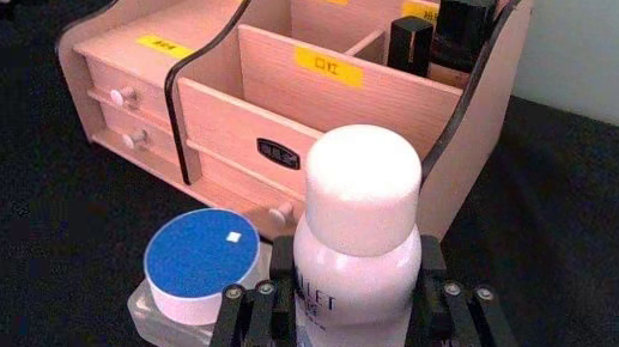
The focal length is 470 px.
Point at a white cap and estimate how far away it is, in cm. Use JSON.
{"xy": [364, 170], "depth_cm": 12.4}
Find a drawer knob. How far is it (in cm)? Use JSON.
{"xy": [133, 140], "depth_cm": 34.2}
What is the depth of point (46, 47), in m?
0.517
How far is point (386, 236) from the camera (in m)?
0.128
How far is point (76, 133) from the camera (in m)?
0.388
